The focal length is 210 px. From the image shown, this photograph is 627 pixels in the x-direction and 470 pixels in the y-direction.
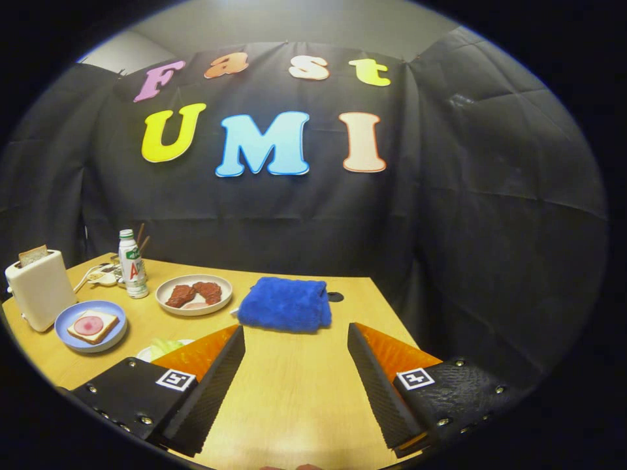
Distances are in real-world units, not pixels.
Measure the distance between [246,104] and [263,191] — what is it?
355mm

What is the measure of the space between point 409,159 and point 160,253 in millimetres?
930

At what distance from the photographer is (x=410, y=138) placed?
1.827 ft

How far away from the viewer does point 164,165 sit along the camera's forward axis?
557 mm

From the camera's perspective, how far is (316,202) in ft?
1.99

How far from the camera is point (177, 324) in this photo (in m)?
0.29

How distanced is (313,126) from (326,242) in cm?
41.2

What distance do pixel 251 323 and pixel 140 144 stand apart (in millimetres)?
841

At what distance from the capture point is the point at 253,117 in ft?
1.78

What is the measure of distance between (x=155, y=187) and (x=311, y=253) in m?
0.61

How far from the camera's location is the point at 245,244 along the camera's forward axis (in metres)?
0.62

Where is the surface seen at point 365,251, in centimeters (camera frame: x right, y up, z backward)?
(16.1, -5.8, -63.7)

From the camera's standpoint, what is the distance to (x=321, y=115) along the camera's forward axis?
54.9 cm

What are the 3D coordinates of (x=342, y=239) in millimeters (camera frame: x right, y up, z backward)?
(88, -17, -630)

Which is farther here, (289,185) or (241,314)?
(289,185)

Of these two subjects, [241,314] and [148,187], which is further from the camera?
[148,187]

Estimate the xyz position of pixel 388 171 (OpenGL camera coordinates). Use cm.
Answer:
(23.6, 22.5, -59.3)

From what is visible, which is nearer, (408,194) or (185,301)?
(185,301)

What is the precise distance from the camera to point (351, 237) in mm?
629

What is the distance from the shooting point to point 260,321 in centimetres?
34.2

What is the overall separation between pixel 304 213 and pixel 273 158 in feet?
0.69
